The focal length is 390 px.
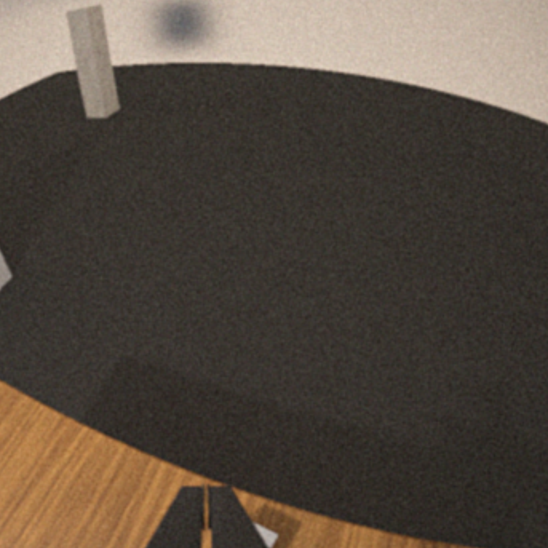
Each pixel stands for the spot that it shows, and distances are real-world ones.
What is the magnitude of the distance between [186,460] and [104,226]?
108.5 cm

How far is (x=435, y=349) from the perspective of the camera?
3.690 ft

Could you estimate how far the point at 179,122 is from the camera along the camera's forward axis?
2.48 metres

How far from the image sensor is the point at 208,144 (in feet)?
7.12

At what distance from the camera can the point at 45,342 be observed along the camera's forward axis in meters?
1.06

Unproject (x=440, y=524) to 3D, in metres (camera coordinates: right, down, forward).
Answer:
(0.411, 0.565, 0.731)

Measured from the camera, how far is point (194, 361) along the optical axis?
105.4cm

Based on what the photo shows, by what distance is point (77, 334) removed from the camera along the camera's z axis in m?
1.10

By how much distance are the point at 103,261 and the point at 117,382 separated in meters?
0.56

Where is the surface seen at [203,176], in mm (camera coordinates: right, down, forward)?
(-336, -481, 1865)

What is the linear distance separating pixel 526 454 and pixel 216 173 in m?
1.74

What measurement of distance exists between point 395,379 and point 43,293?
1196 mm

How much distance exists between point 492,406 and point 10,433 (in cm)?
114.5

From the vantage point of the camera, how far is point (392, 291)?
1.30 metres

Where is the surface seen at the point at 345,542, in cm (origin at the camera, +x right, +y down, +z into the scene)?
(5.4, 17.5, 21.6)

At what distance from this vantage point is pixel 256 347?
3.624ft

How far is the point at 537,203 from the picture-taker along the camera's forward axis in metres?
1.91
